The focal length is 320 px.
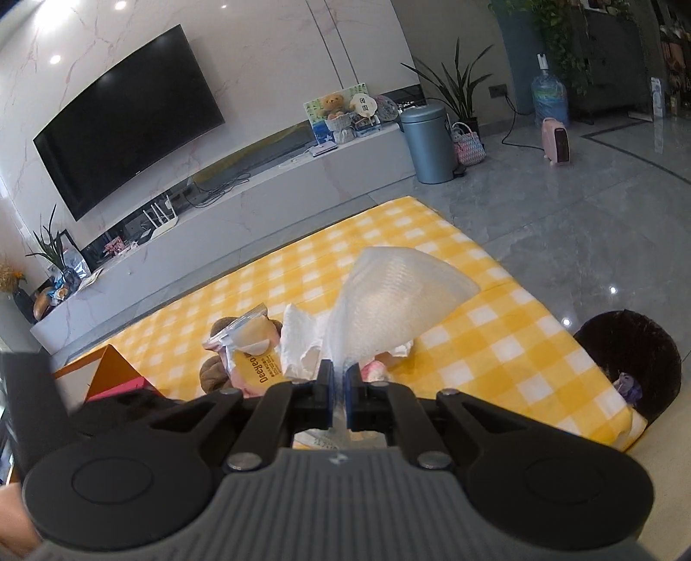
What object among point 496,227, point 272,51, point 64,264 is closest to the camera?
point 496,227

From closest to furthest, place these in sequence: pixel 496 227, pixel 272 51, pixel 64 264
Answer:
1. pixel 496 227
2. pixel 272 51
3. pixel 64 264

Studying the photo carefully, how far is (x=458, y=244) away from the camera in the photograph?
488 millimetres

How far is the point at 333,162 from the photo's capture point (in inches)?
67.63

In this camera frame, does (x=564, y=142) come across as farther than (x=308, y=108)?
No

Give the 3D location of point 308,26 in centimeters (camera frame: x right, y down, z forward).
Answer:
(-19.7, -159.3, 144.1)

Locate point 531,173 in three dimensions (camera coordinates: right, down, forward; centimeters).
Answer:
(104.4, -65.9, 147.1)

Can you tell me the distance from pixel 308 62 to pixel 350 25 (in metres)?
0.374

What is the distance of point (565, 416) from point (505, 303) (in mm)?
166

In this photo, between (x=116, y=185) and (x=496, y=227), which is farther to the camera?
(x=116, y=185)

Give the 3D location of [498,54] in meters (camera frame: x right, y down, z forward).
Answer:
(1.178, -1.798, 1.718)

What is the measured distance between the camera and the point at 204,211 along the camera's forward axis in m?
1.726

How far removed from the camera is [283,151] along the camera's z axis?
1.886m

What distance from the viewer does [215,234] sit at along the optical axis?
5.944ft

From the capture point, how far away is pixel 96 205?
5.654ft

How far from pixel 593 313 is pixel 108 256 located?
2.771 meters

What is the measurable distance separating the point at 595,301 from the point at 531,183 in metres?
0.881

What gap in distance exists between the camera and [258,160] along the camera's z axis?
74.21 inches

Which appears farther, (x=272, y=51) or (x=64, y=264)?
(x=64, y=264)

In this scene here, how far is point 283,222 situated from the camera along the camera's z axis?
1.860m

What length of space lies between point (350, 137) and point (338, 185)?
310mm

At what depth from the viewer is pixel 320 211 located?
1865 mm

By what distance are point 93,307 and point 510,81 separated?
141.16 inches
